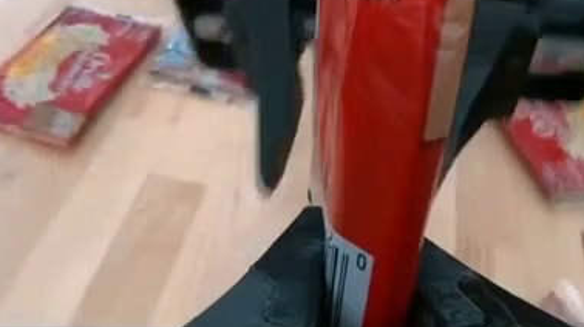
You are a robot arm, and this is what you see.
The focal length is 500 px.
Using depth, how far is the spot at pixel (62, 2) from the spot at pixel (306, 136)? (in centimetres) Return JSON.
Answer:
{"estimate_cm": 30.6}
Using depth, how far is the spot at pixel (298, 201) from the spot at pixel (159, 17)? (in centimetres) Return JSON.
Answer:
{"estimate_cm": 26.1}
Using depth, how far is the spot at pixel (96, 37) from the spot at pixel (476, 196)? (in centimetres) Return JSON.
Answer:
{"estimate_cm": 36.2}
